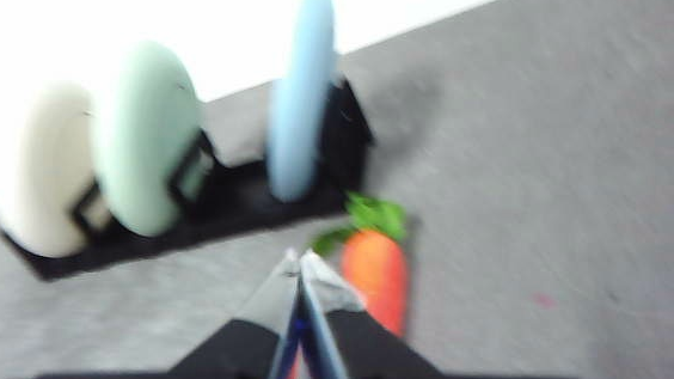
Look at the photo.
**Determine if the end effector, advanced 36 centimetres along its pointing direction, would still be short of the carrot at column 375, row 275.**
no

**In end-effector terms, how much left/right and up/down until the tool tip points at the carrot at column 375, row 275?**
5.0 centimetres to the right, then 12.7 centimetres down

